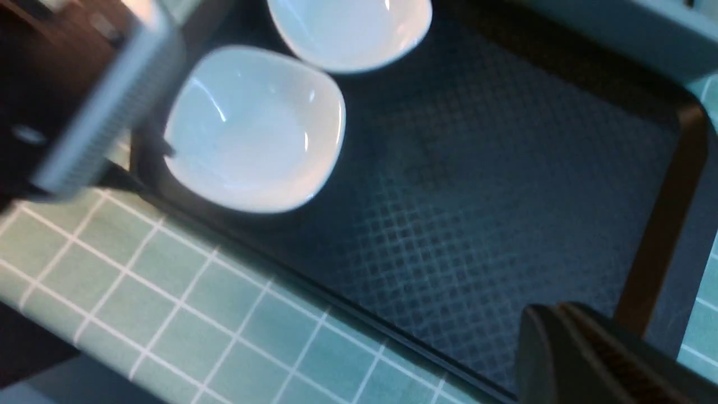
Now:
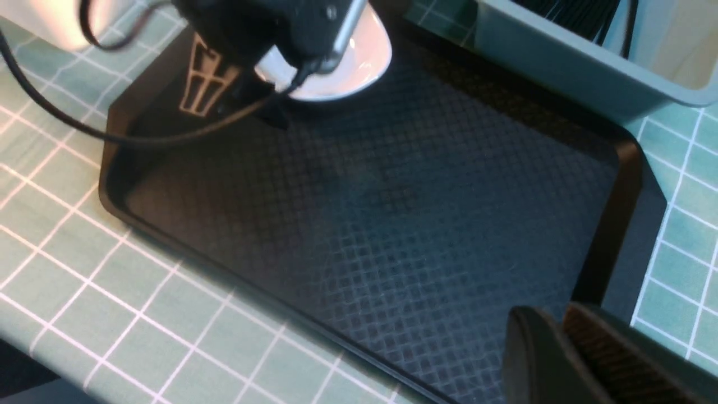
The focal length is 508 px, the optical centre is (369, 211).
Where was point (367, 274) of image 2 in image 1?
[410, 257]
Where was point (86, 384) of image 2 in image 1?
[132, 374]
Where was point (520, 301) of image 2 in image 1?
[572, 283]
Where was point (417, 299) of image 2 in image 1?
[463, 283]
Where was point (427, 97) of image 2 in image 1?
[470, 59]
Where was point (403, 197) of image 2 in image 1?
[446, 173]
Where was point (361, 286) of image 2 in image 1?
[404, 270]
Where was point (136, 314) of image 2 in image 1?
[176, 303]
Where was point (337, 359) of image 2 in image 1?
[382, 346]
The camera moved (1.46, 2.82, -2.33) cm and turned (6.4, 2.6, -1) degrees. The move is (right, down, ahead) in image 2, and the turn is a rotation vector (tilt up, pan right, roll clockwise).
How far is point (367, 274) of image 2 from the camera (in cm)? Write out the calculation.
Match in image 1: (410, 257)
Lens distortion: small
Without the rotation = (410, 257) rotated by (-6.4, -2.6, 1) degrees = (386, 315)
Parallax in y = 315 - 274 = 41 px
Pixels from centre = 315 - 211 = 104 px
Depth = (focal length * move down - pixels from centre * move ahead) / parallax = (508 * 2.82 - 104 * (-2.33)) / 41 = (1432.56 - (-242.32)) / 41 = 1674.88 / 41 = 40.9 cm
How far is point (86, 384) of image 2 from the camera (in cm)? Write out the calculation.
Match in image 1: (132, 374)
Lens distortion: small
Without the rotation = (132, 374) rotated by (-6.4, -2.6, 1) degrees = (88, 439)
Parallax in y = 439 - 384 = 55 px
Pixels from centre = 439 - 211 = 228 px
Depth = (focal length * move down - pixels from centre * move ahead) / parallax = (508 * 2.82 - 228 * (-2.33)) / 55 = (1432.56 - (-531.24)) / 55 = 1963.8 / 55 = 35.7 cm
